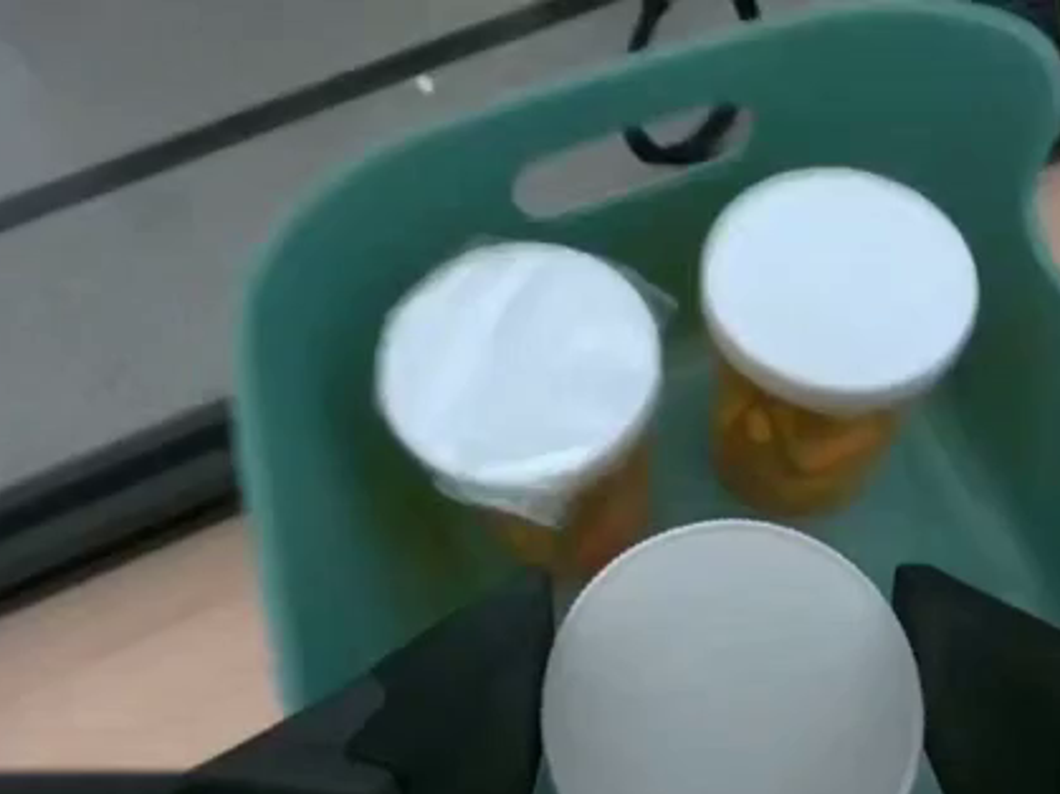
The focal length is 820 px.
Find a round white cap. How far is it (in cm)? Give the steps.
Position in the image: (522, 337)
Edges: (423, 461), (621, 273)
Apparent size = √((621 − 423)² + (461 − 273)²) = 273 px
Actual size ≈ 4.3 cm
Distance = focal length × actual size / apparent size = 820 × 4.3 / 273 = 12.9 cm
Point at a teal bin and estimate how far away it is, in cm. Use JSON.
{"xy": [1043, 494], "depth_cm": 17.1}
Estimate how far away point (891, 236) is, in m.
0.14
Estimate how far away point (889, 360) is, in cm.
12.7
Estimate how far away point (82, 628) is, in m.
0.18
